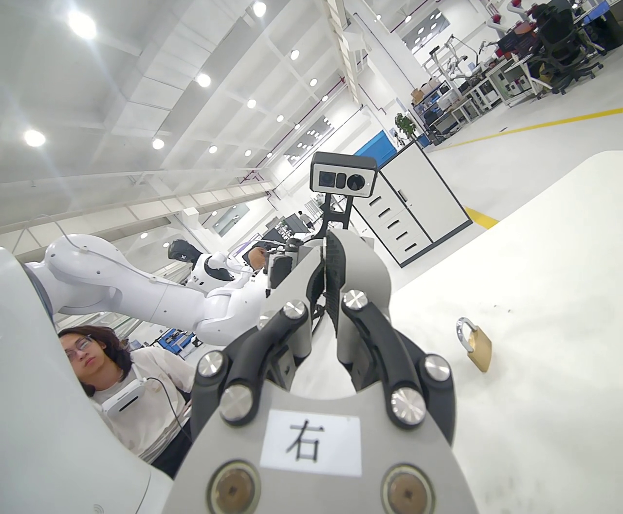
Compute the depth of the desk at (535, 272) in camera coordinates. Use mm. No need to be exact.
320 millimetres

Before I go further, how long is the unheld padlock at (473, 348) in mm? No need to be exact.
65 millimetres

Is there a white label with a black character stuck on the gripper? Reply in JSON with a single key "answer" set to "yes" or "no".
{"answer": "yes"}

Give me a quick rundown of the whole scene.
A gripper is in the foreground over a pale work surface with a padlock lying on it. White robot arms and a person with long dark hair are on the left. Behind them is a large, bright lab with ceiling lights, a white cabinet and cluttered workstations.

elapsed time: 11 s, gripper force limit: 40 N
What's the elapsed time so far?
11 s

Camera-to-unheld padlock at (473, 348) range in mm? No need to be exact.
270 millimetres

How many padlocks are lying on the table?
There is one padlock on the table.

